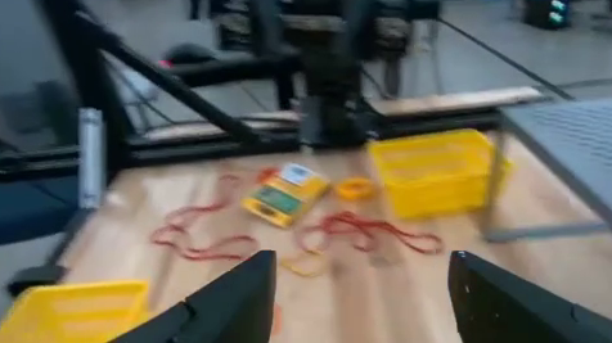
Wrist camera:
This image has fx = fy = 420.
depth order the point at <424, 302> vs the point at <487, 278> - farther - The point at <424, 302>
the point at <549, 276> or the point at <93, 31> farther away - The point at <93, 31>
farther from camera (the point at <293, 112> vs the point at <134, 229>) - The point at <293, 112>
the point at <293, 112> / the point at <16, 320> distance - 57.3 centimetres
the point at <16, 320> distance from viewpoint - 35.1 centimetres
